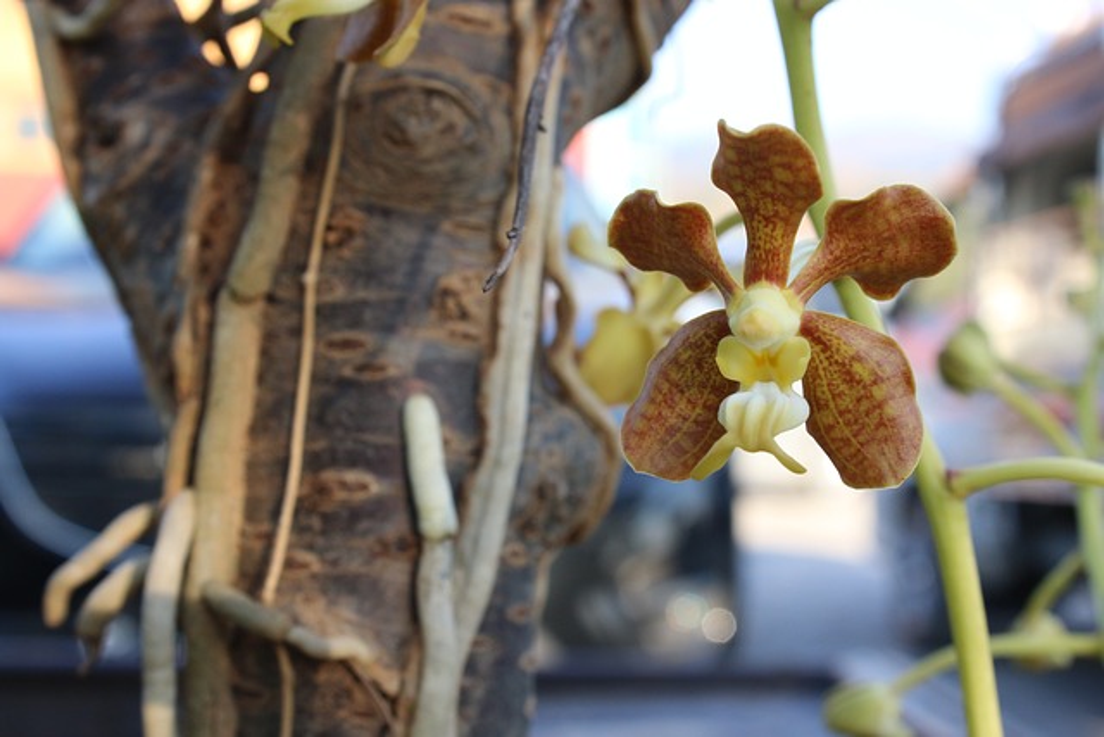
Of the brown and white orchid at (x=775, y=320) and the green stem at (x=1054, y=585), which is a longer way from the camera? The green stem
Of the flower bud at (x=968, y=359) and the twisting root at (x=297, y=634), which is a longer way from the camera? The flower bud
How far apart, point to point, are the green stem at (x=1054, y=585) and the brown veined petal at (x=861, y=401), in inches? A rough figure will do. 6 inches
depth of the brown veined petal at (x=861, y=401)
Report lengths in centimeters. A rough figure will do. 25 centimeters
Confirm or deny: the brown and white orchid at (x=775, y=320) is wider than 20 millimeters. Yes
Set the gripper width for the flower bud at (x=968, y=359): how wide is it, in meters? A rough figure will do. 0.01 meters
